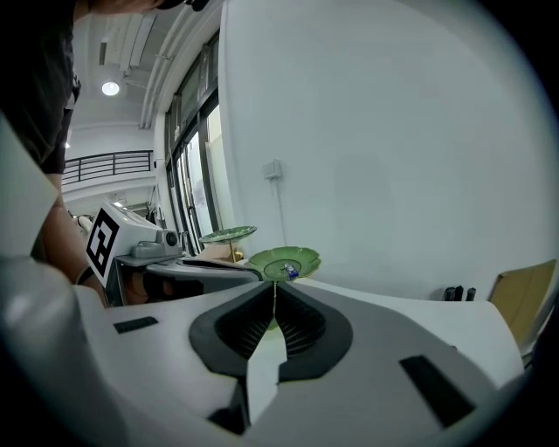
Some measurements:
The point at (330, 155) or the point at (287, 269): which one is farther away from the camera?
The point at (330, 155) sits farther back.
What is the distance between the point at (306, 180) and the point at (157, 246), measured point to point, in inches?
Close to 21.8 inches.
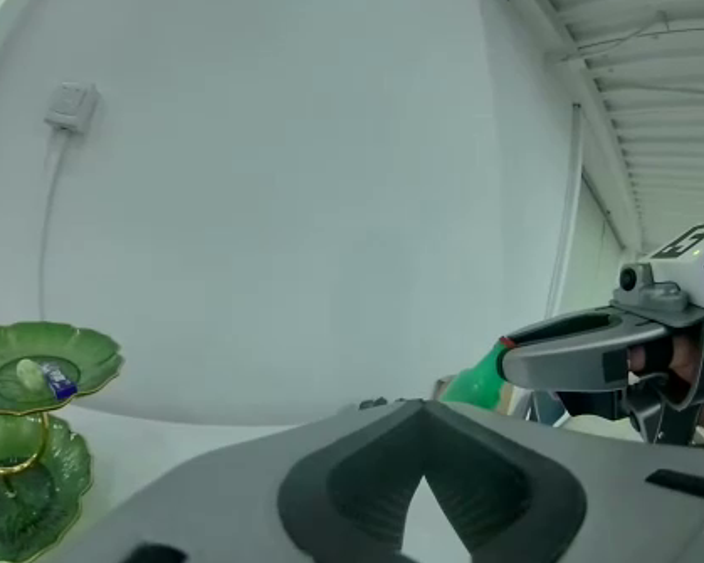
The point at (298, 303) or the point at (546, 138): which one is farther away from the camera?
The point at (546, 138) sits farther back.
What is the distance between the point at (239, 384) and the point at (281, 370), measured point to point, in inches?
Close to 3.9 inches.
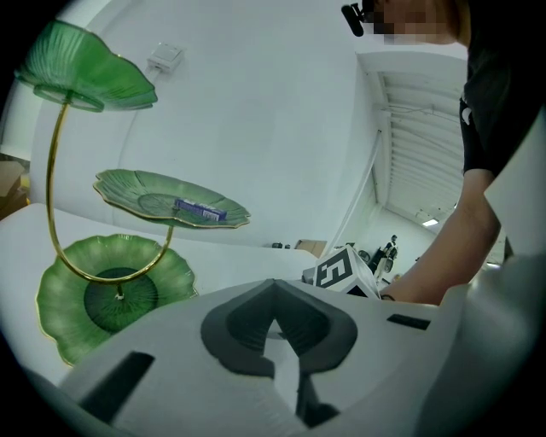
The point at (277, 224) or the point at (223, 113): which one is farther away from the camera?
The point at (277, 224) sits farther back.
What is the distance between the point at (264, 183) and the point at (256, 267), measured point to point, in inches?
Close to 14.6 inches.
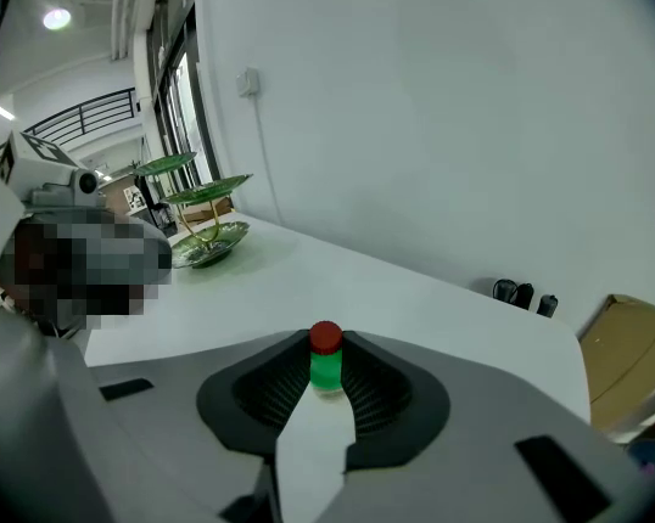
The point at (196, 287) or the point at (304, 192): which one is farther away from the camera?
The point at (304, 192) sits farther back.
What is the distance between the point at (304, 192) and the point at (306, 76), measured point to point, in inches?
Close to 13.6 inches.
